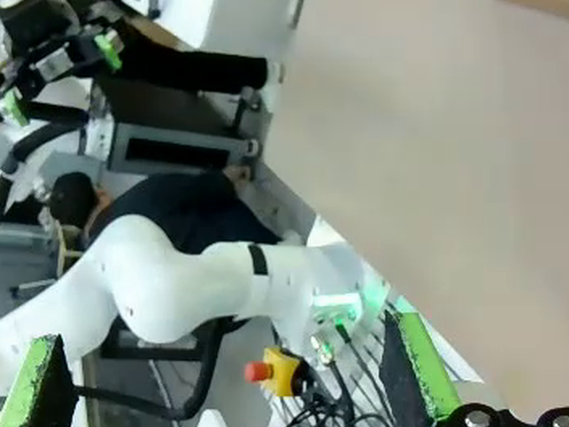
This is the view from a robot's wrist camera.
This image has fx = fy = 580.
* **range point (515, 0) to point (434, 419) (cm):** 51.8
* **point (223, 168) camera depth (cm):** 296.2
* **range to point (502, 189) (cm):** 53.7
